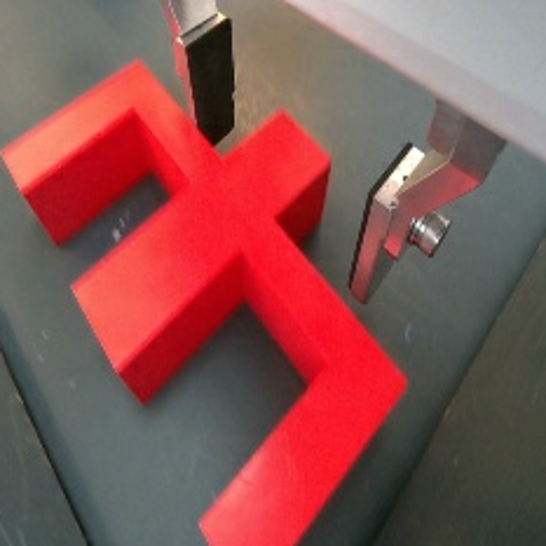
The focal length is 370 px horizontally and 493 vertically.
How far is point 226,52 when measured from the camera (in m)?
0.161

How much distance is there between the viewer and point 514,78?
0.058m

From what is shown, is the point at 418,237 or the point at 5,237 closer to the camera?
the point at 418,237

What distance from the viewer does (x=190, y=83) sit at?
0.156m

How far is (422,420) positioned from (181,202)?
111 mm

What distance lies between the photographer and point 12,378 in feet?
0.442

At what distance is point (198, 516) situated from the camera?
0.125 m

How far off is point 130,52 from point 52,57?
4.7cm

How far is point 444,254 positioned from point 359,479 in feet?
0.283

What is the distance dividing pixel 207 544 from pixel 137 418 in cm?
4.3

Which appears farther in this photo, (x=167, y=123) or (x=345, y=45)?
(x=345, y=45)

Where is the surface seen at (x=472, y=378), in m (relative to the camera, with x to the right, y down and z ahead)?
(0.073, 0.029, 0.136)

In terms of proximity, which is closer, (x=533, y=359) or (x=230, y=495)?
(x=230, y=495)

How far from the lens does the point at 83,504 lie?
12.6cm

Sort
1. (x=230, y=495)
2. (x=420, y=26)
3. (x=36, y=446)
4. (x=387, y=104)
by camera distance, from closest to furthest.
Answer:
(x=420, y=26) → (x=230, y=495) → (x=36, y=446) → (x=387, y=104)

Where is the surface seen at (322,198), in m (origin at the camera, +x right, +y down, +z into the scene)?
(0.022, -0.025, 0.161)

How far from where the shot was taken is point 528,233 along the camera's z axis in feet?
0.570

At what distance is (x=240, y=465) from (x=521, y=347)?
0.346ft

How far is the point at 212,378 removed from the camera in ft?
0.472

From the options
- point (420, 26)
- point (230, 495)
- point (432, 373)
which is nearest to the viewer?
point (420, 26)

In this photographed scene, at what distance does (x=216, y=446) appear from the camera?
0.440 ft

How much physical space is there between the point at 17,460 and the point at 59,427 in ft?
0.057

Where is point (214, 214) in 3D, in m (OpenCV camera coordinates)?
(-0.022, -0.017, 0.137)
